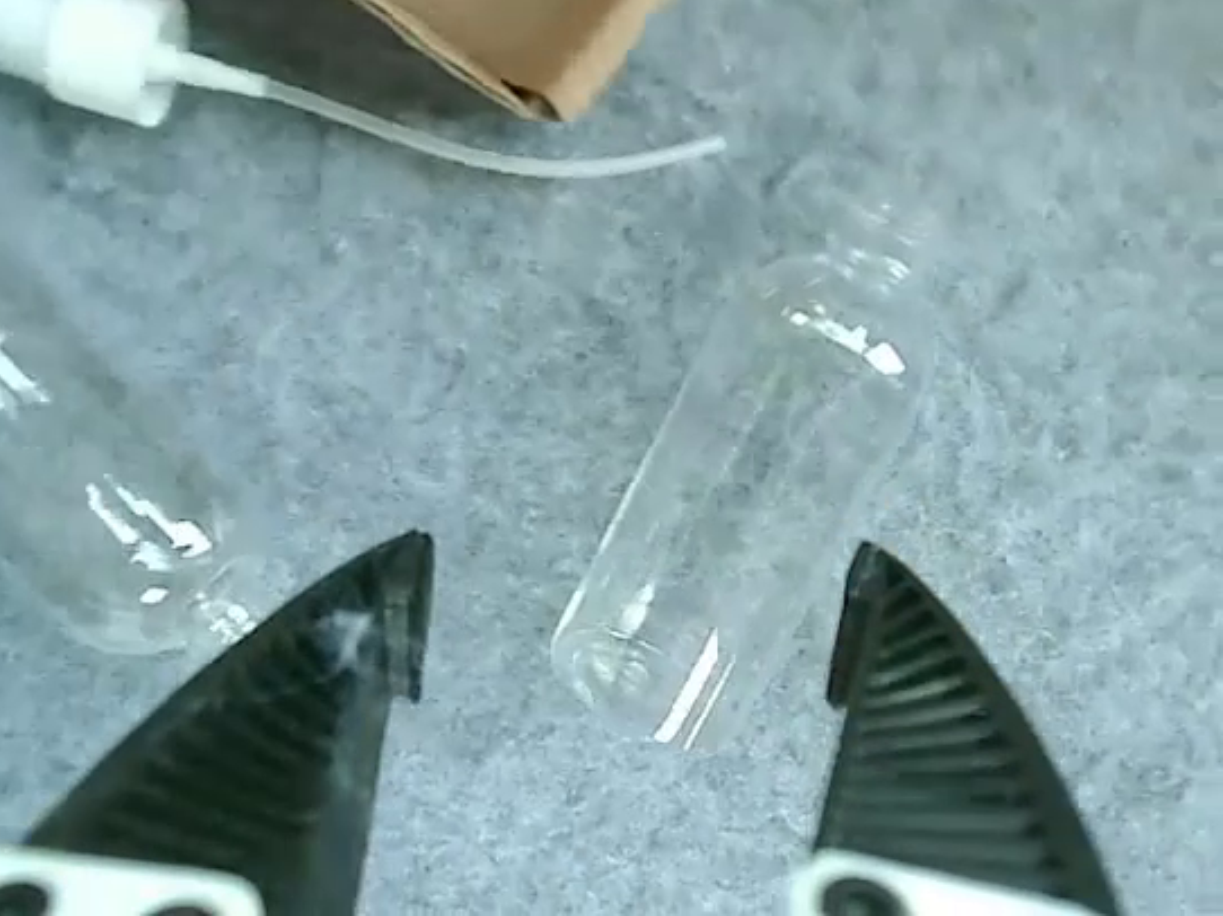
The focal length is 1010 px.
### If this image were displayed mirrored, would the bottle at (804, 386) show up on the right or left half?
left

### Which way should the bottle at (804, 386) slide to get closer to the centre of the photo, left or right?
left

